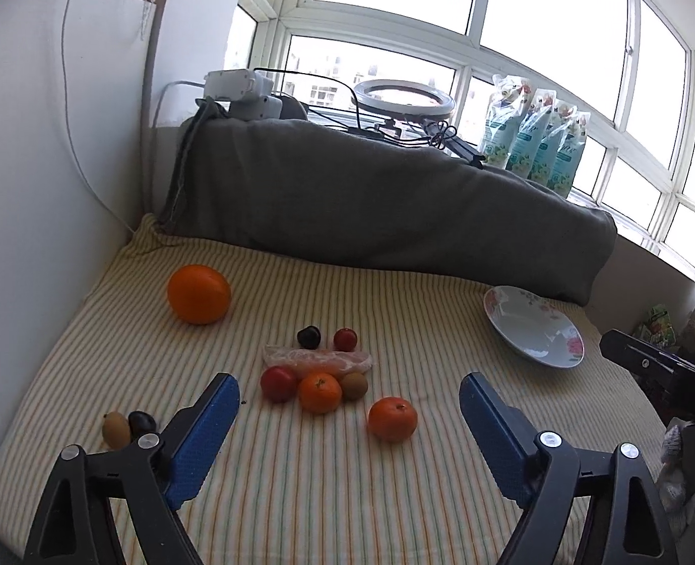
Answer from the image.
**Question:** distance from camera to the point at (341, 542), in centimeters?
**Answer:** 15.4

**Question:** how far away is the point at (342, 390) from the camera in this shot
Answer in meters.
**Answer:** 0.265

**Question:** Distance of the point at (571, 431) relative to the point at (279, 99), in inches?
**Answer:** 22.9

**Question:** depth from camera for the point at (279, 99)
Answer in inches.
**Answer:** 15.4

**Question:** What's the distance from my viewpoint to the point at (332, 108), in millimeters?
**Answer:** 1019

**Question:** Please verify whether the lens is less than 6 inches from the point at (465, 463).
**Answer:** No.

